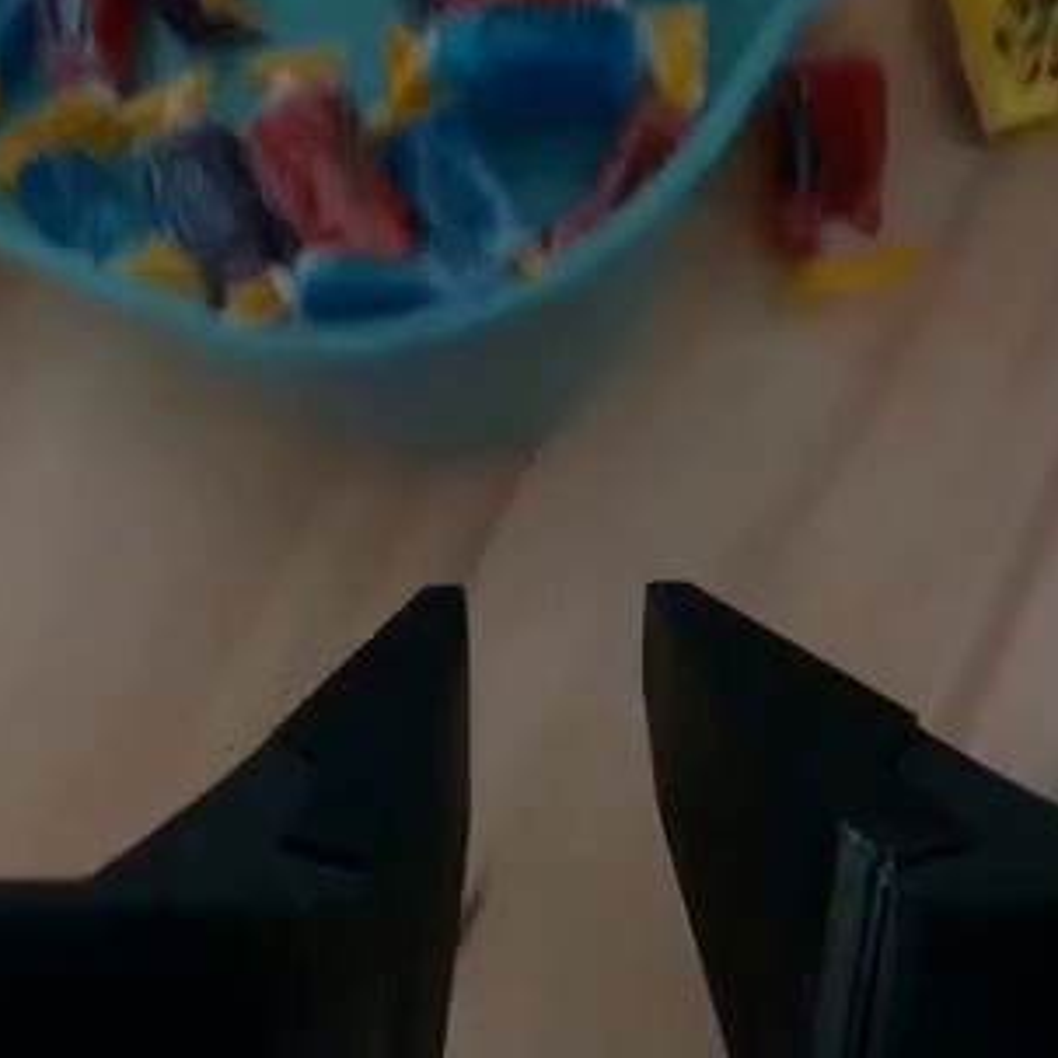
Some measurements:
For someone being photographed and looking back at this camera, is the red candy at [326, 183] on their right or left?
right
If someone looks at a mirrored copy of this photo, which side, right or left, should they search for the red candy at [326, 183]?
right
